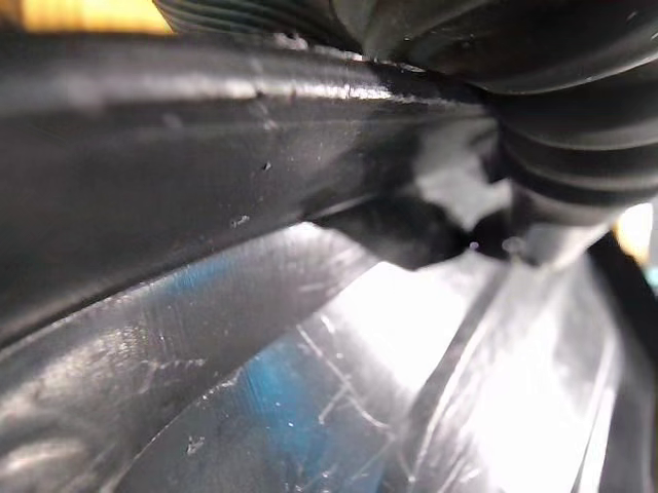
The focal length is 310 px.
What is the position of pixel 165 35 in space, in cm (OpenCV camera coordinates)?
(-3.4, -4.3, 6.1)

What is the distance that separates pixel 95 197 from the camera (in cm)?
7.2

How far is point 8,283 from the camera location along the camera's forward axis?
7.9 centimetres

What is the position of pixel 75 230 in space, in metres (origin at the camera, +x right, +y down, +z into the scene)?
(-0.066, -0.006, 0.078)

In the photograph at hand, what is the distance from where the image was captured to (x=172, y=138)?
0.070 metres

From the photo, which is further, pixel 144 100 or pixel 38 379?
pixel 38 379

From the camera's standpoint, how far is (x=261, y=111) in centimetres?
7.8

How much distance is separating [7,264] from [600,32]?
14.7 centimetres

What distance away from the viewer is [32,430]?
0.105 meters

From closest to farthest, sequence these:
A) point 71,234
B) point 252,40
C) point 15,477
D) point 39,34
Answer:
1. point 39,34
2. point 252,40
3. point 71,234
4. point 15,477

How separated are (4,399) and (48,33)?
0.353ft

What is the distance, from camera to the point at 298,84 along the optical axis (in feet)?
0.255

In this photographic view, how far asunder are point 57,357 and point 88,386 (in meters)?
0.015

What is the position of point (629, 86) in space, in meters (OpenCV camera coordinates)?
(0.071, -0.042, 0.076)

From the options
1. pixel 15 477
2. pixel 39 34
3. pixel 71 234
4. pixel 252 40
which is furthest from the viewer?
pixel 15 477

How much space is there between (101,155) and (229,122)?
28mm

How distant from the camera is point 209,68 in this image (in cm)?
6.5

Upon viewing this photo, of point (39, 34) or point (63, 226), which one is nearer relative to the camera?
point (39, 34)

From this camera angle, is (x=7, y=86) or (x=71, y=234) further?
(x=71, y=234)

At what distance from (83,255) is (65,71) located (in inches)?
2.16

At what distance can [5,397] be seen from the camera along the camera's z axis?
0.288 feet

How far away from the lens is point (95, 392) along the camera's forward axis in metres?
0.115
